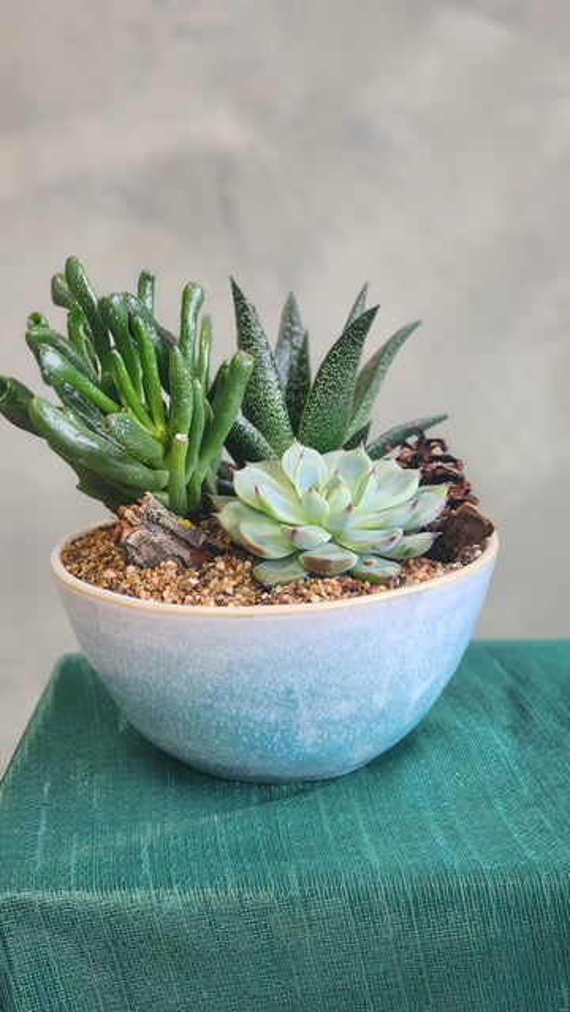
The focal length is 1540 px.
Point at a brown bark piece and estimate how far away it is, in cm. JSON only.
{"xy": [162, 536], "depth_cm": 65.0}
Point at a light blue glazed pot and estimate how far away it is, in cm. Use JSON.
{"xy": [277, 670], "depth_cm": 59.9}
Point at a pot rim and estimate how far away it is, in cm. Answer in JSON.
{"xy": [255, 608], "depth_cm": 59.3}
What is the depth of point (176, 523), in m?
0.656
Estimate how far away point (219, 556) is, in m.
0.664
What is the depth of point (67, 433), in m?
0.616
